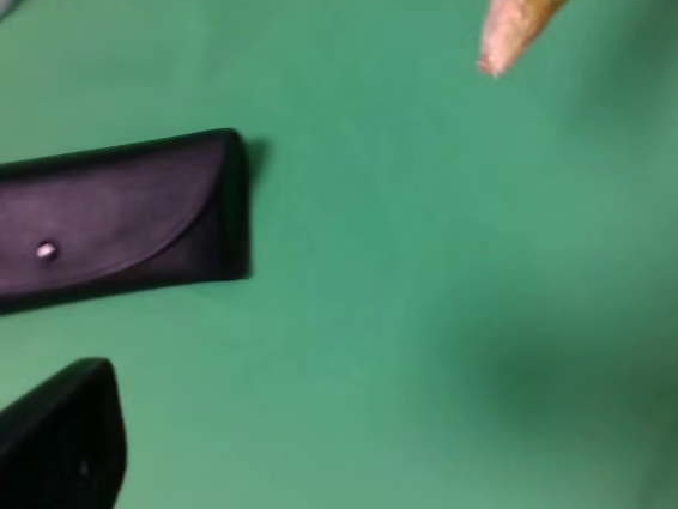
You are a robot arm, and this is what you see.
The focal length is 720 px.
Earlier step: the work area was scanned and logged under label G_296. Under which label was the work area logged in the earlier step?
G_296
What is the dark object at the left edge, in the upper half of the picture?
A case with a snap flap
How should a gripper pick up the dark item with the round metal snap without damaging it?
Grip gently across its narrow width
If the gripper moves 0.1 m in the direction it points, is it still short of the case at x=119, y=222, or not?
Yes.
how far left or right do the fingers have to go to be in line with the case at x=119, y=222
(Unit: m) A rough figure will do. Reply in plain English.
That's 0.10 m left.
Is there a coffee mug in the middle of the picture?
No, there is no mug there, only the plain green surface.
